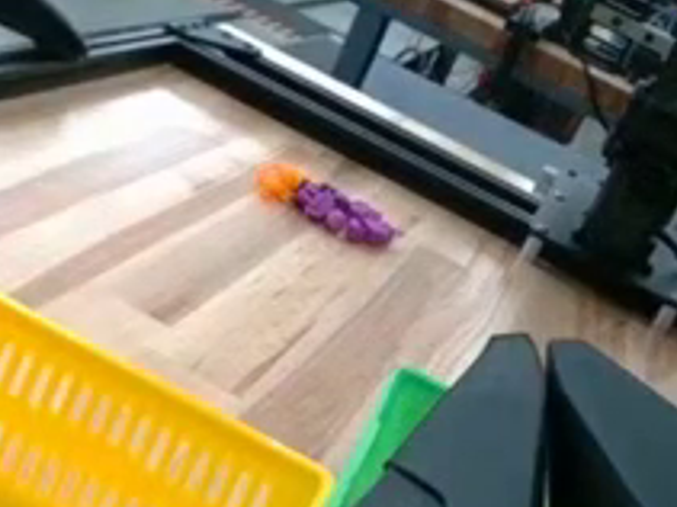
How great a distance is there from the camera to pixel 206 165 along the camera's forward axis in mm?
664

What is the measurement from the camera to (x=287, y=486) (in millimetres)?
323

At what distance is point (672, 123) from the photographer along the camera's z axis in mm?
683

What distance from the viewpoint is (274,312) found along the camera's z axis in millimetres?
526

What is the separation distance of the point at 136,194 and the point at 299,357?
152mm

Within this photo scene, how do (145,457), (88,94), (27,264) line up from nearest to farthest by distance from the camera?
(145,457) < (27,264) < (88,94)

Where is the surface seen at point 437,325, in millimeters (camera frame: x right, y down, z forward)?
(58, 40, 589)

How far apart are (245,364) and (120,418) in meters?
0.140

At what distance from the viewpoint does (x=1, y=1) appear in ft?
2.181

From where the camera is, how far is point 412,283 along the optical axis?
0.625m

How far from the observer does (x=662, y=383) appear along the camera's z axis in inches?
25.17

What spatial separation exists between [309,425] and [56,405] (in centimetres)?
13.6

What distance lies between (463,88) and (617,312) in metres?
1.248

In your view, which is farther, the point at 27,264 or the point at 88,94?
the point at 88,94

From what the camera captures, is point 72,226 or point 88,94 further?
point 88,94

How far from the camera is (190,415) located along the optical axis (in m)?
0.328

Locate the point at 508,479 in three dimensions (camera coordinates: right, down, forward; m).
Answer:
(0.012, 0.016, 0.072)

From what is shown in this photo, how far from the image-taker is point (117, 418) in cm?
33.5

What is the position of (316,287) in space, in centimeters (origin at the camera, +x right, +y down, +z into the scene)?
(-1.0, 1.8, 57.0)

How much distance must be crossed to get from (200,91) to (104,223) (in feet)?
0.861

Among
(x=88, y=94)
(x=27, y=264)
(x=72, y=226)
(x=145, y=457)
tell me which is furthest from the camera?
(x=88, y=94)

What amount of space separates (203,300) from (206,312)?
0.51 inches
